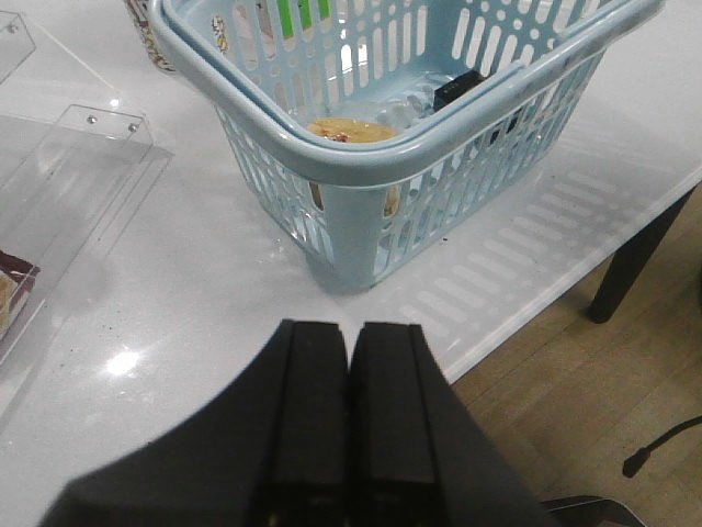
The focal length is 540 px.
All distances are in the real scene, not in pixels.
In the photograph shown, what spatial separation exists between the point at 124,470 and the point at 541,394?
114.7 centimetres

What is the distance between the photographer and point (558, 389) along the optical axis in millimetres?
1104

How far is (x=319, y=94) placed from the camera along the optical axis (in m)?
0.509

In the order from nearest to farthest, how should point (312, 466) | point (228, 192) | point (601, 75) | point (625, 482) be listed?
point (312, 466), point (228, 192), point (601, 75), point (625, 482)

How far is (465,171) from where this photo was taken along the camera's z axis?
398mm

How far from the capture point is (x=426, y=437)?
77 mm

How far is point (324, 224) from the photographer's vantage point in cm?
36.1

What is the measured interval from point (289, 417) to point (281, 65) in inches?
16.52

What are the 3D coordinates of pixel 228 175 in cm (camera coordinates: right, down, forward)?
(-11.5, -6.0, 50.3)

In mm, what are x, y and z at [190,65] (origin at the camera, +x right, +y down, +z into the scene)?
(-93, -99, 310)

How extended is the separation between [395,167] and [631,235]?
283 millimetres

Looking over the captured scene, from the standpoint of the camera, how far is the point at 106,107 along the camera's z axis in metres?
0.563

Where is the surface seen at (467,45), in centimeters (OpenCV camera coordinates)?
(11.3, -18.8, 52.6)

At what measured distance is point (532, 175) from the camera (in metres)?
0.493

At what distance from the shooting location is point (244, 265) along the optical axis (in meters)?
0.445

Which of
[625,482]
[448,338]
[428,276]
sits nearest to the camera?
[448,338]

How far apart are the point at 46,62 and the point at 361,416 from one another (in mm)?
666

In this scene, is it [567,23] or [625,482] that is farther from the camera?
[625,482]

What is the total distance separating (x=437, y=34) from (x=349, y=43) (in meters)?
0.107

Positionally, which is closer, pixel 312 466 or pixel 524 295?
pixel 312 466

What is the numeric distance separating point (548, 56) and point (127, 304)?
34.7cm

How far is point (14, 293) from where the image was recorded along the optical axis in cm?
40.6

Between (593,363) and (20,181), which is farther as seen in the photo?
(593,363)
